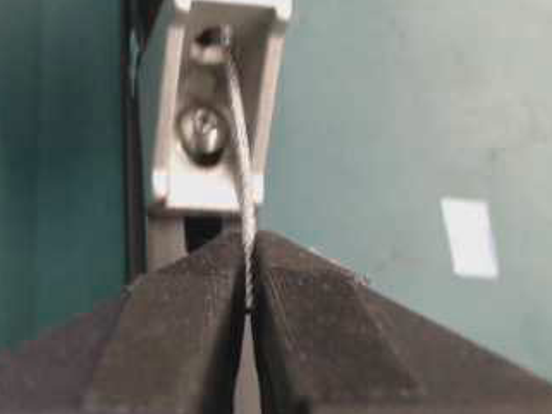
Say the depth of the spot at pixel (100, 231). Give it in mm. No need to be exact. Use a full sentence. The distance between the lens and the spot at pixel (100, 231) is 213 millimetres.
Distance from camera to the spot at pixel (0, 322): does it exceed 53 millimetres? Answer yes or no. Yes.
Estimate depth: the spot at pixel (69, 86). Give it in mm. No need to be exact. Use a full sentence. The estimated depth of the spot at pixel (69, 86) from the camera is 224 millimetres.
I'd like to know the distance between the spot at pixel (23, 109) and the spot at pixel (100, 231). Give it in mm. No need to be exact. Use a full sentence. The real-world distance between the spot at pixel (23, 109) and the spot at pixel (100, 231) is approximately 30 millimetres.
